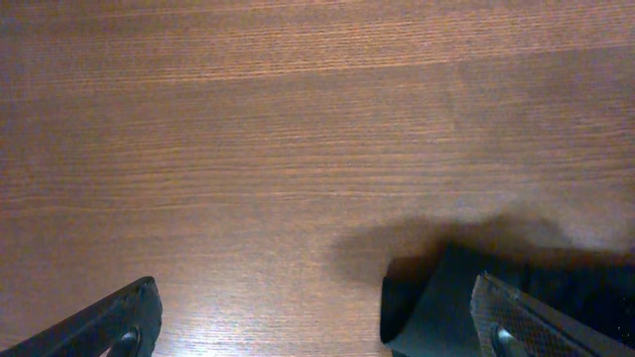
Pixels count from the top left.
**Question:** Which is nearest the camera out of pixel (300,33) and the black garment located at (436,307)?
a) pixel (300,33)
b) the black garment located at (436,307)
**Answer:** b

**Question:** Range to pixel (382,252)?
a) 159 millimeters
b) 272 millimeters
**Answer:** b

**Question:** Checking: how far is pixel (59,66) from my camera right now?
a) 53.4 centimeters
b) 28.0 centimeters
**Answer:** b

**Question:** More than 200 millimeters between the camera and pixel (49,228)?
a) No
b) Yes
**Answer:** b

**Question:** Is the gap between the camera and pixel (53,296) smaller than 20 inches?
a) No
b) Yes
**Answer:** b

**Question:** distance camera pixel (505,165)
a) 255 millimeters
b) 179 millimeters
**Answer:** a

